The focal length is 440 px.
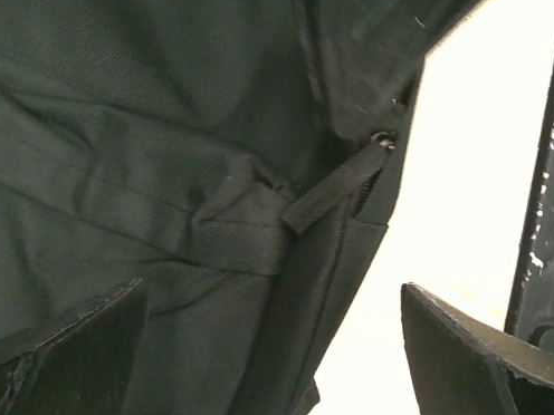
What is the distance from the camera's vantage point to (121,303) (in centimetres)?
12.7

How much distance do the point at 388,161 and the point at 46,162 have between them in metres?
0.16

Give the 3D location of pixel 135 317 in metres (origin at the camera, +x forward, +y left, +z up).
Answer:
(0.138, 0.045, -0.035)

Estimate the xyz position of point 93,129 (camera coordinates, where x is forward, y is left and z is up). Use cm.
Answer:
(21.3, 8.8, 3.7)

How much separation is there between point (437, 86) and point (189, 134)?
0.15m

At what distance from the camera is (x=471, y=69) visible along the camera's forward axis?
10.09 inches

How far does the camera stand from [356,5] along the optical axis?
112mm

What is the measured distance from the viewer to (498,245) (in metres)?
0.26

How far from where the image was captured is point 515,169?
25.8 centimetres

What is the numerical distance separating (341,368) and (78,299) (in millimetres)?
147

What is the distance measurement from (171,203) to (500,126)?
0.20 metres

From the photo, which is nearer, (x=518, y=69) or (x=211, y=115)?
(x=211, y=115)

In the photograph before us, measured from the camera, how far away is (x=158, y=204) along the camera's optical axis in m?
0.20

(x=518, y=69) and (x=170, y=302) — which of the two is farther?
(x=518, y=69)

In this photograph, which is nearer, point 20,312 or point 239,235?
point 239,235

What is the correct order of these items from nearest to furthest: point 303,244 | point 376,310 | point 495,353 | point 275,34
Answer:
point 495,353 < point 303,244 < point 275,34 < point 376,310

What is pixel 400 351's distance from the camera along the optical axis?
0.25 m

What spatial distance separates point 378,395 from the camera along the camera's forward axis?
0.824ft

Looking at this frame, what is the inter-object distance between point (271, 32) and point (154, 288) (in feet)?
0.43

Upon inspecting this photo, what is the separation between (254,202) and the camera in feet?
0.60

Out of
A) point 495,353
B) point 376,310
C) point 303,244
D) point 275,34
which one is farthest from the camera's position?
point 376,310

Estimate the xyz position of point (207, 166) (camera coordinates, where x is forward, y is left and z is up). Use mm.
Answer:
(198, 31, 18)
